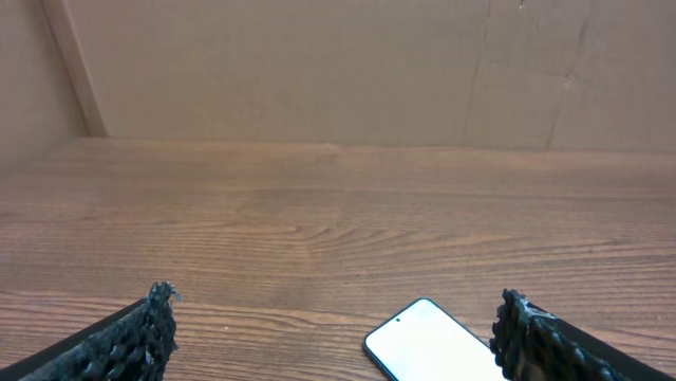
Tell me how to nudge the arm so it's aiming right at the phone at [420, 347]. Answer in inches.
right: 2.5; down: 5.9

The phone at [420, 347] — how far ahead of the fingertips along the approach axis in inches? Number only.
4.4

